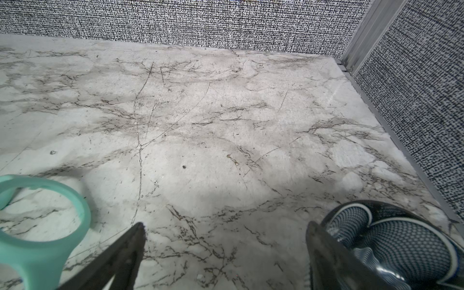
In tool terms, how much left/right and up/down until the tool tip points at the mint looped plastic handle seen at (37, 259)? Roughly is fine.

12 cm left, then 2 cm down

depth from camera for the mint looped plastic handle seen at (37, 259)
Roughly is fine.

10 cm

